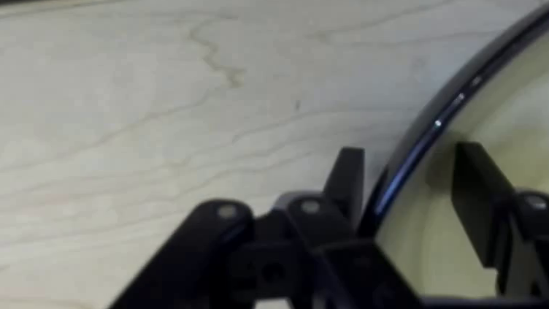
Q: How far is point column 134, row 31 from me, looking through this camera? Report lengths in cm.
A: 15.4 centimetres
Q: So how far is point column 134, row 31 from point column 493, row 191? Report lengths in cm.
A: 10.8 centimetres
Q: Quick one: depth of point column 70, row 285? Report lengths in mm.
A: 188 millimetres
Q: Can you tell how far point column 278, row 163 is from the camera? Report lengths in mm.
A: 175 millimetres
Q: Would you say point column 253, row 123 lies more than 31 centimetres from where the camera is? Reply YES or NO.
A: NO
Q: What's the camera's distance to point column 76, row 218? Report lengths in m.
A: 0.178 metres
